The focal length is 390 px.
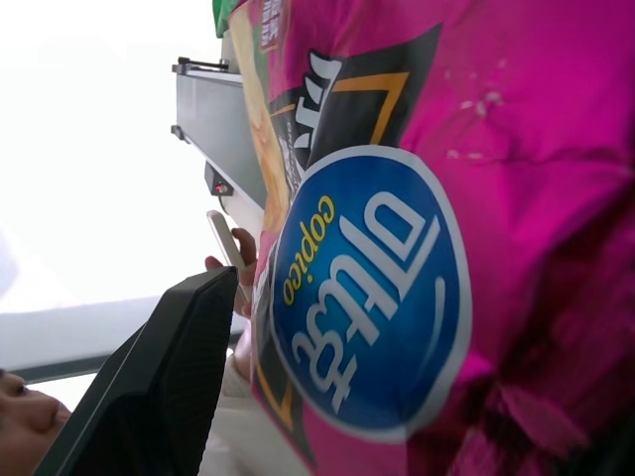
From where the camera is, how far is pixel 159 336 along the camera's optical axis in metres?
0.068

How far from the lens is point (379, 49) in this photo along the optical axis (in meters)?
0.071

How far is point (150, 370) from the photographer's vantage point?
2.46 inches

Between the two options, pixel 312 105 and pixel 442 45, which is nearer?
pixel 442 45

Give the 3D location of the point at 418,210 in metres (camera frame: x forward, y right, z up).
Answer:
(0.064, 0.017, 0.005)

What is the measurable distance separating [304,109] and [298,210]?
25mm

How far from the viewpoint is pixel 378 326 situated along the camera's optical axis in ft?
0.233

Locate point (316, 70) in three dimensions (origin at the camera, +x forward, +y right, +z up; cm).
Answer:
(8.9, 0.0, 3.9)

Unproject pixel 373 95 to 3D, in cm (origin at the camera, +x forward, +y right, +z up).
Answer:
(7.2, 1.0, 2.7)

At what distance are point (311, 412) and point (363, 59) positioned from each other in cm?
7.7

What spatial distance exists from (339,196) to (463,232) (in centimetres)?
2.5

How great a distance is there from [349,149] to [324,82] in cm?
2.1

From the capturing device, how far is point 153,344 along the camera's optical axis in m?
0.067

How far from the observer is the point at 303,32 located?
9.2 centimetres

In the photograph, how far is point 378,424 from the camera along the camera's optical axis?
0.073m

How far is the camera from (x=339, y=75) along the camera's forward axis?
0.081 metres

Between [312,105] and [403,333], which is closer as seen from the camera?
[403,333]

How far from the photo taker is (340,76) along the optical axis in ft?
0.264

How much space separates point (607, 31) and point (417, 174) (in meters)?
0.035

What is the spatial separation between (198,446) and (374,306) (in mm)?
43
